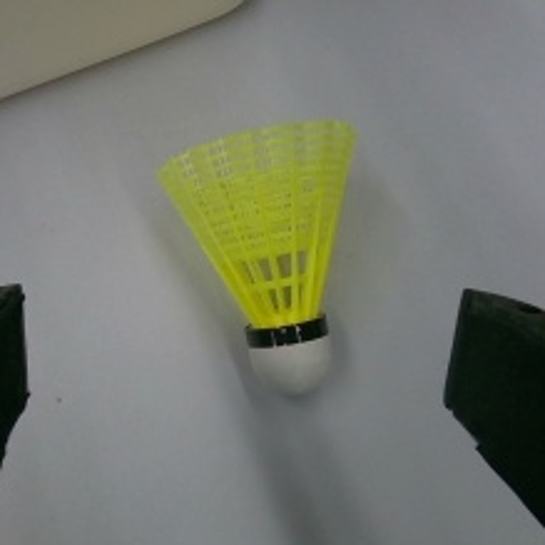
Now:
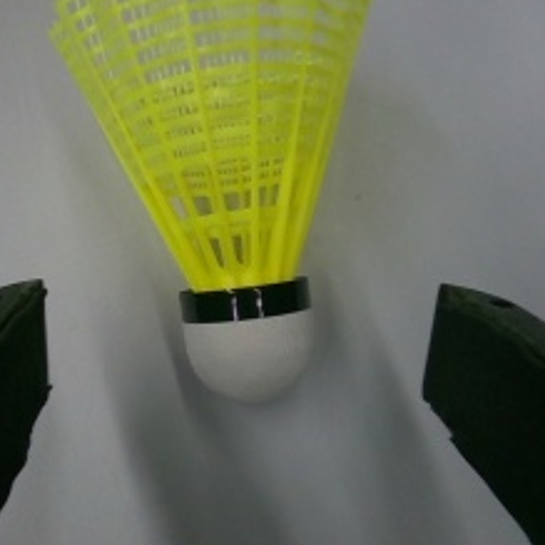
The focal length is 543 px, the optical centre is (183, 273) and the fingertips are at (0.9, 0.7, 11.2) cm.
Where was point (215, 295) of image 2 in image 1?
[272, 332]
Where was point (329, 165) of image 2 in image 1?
[333, 234]
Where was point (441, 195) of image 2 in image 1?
[413, 251]
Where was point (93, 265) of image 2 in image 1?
[176, 312]
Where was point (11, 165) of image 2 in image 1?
[111, 244]
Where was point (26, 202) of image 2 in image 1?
[124, 271]
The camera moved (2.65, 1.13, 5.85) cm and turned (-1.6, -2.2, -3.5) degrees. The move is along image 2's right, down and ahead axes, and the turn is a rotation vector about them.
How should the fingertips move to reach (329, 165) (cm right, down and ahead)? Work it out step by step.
Same point in image 1: (333, 234)
Lens distortion: small
With the camera's turn undone = (333, 234) rotated by (1.6, 2.2, 3.5) degrees = (359, 228)
Shift in y = 228 − 165 = 63 px
Pixels from centre = 228 − 273 = -45 px
Depth = (focal length × move down − pixels from centre × move ahead) ÷ shift = (543 × 1.13 − (-45) × 5.85) ÷ 63 = (613.59 − (-263.25)) ÷ 63 = 876.84 ÷ 63 = 13.9 cm
Right of the camera = (x − centre x) × depth ÷ focal length = (329 − 183) × 13.9 ÷ 543 = 3.7 cm
Down from the camera = (y − centre y) × depth ÷ focal length = (165 − 273) × 13.9 ÷ 543 = -2.8 cm
From the fingertips = (right, down, depth) − fingertips = (3.7, -2.8, 13.9) − (0.9, 0.7, 11.2) = (2.8, -3.5, 2.7) cm
Between the fingers? no
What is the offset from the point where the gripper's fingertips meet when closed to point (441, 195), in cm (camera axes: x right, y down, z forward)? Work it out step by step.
Same point in image 1: (413, 251)
Lens distortion: small
With the camera's turn undone = (413, 251) rotated by (1.6, 2.2, 3.5) degrees = (440, 250)
Shift in y = 250 − 195 = 55 px
Pixels from centre = 250 − 273 = -23 px
Depth = (focal length × move down − pixels from centre × move ahead) ÷ shift = (543 × 1.13 − (-23) × 5.85) ÷ 55 = (613.59 − (-134.55)) ÷ 55 = 748.14 ÷ 55 = 13.6 cm
Right of the camera = (x − centre x) × depth ÷ focal length = (441 − 183) × 13.6 ÷ 543 = 6.5 cm
Down from the camera = (y − centre y) × depth ÷ focal length = (195 − 273) × 13.6 ÷ 543 = -2.0 cm
From the fingertips = (right, down, depth) − fingertips = (6.5, -2.0, 13.6) − (0.9, 0.7, 11.2) = (5.6, -2.7, 2.4) cm
Between the fingers? no
